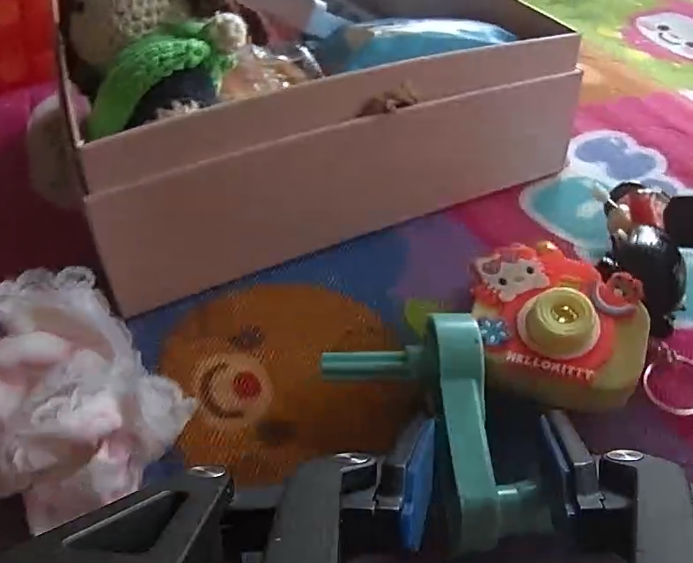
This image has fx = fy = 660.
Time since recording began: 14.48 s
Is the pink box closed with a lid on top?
No, the box is open and its contents can be seen.
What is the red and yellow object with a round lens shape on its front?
It is a Hello Kitty toy camera.
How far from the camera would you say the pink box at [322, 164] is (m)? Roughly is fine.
0.22
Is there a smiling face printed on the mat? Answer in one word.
Yes
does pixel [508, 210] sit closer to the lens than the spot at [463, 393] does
no
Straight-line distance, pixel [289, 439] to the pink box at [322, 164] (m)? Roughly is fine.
0.09
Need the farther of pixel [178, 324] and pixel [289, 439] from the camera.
pixel [178, 324]
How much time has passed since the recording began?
14.48 seconds
